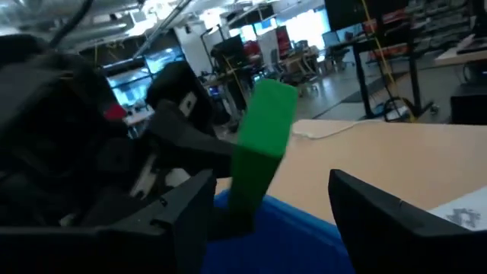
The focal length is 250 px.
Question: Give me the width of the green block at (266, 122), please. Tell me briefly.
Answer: To grasp the green block at (266, 122), the gripper must open about 0.6 in.

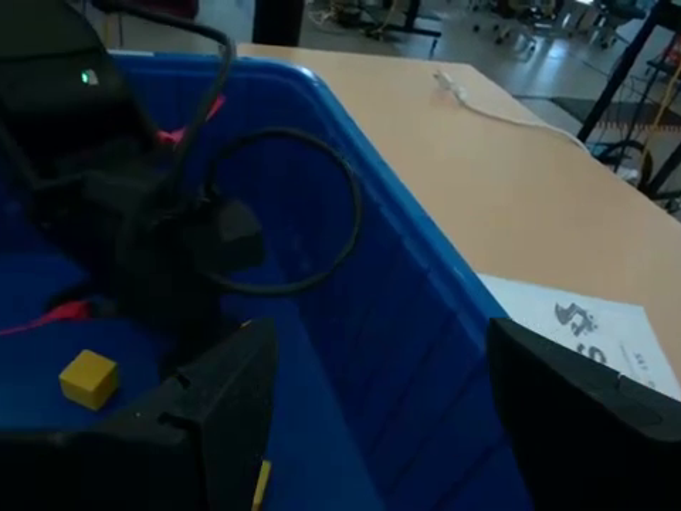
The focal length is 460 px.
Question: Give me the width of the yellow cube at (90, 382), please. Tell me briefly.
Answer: To grasp the yellow cube at (90, 382), the gripper must open about 1.6 in.

